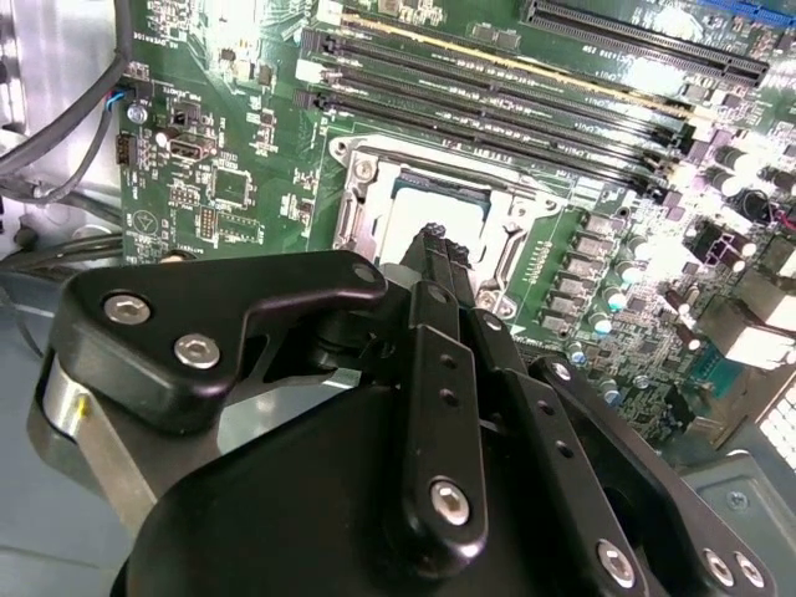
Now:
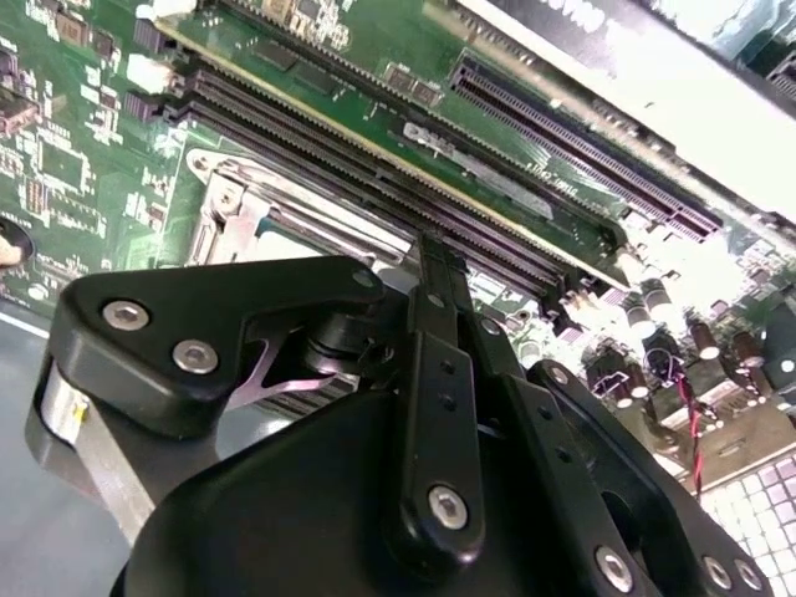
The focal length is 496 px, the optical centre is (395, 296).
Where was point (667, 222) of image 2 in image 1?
[722, 77]
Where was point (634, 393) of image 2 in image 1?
[745, 252]
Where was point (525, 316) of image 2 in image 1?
[625, 213]
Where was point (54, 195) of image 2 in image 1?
[222, 216]
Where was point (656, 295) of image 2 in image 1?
[733, 154]
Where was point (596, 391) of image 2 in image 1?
[709, 262]
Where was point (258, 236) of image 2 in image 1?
[393, 198]
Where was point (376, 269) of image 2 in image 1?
[494, 197]
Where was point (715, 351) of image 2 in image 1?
out of view
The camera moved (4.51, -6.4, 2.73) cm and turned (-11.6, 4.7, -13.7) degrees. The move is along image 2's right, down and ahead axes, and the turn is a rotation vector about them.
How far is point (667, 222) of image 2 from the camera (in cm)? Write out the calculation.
Match in image 1: (722, 77)
Lens distortion: small
Without the rotation = (722, 77) rotated by (11.6, -4.7, 13.7) degrees = (750, 49)
Parallax in y = 49 - 222 = -173 px
Pixels from centre = 49 - 296 = -247 px
Depth = (focal length * move down - pixels from centre * move ahead) / parallax = (496 * (-6.4) - (-247) * 2.73) / (-173) = (-3174.4 - (-674.31)) / (-173) = -2500.09 / (-173) = 14.5 cm
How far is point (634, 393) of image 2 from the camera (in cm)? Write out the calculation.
Match in image 1: (745, 252)
Lens distortion: small
Without the rotation = (745, 252) rotated by (11.6, -4.7, 13.7) degrees = (706, 232)
Parallax in y = 232 - 393 = -161 px
Pixels from centre = 232 - 296 = -64 px
Depth = (focal length * move down - pixels from centre * move ahead) / parallax = (496 * (-6.4) - (-64) * 2.73) / (-161) = (-3174.4 - (-174.72)) / (-161) = -2999.68 / (-161) = 18.6 cm
